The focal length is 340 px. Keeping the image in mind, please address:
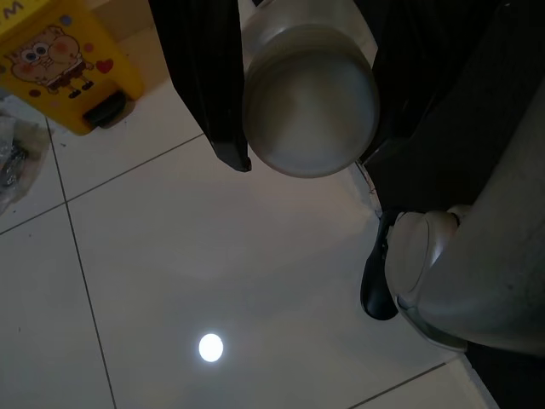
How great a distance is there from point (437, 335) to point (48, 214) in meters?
0.731

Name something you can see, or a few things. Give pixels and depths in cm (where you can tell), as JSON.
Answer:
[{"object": "white tiled floor", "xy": [213, 280]}, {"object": "single pale rounded bottle", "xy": [310, 106], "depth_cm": 8.3}]

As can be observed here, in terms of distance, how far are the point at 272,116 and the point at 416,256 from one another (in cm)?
22.0

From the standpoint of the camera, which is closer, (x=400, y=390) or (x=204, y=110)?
(x=204, y=110)

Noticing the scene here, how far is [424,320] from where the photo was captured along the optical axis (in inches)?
10.30

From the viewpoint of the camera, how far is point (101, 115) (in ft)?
2.218

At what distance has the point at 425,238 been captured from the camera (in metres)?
0.253

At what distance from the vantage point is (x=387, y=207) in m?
0.584

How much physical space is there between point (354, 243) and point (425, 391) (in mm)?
250

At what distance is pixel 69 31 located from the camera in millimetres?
506

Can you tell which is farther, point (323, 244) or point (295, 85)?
point (323, 244)

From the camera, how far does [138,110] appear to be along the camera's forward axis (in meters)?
0.696

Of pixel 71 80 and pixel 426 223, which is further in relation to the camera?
pixel 71 80

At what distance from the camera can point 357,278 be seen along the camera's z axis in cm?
56.9

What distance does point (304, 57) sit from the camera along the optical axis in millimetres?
77

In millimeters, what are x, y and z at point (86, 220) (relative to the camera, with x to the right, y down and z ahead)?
(-375, 20, 673)

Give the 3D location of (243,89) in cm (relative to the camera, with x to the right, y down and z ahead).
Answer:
(-0.7, -3.0, 8.3)

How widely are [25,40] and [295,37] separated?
57.3cm
